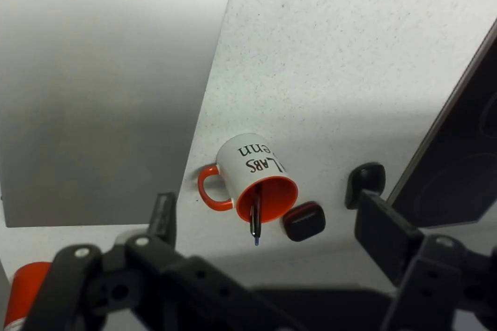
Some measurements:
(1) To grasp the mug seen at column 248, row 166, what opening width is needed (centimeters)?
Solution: 10.7
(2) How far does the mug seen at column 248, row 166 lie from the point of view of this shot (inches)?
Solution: 17.5
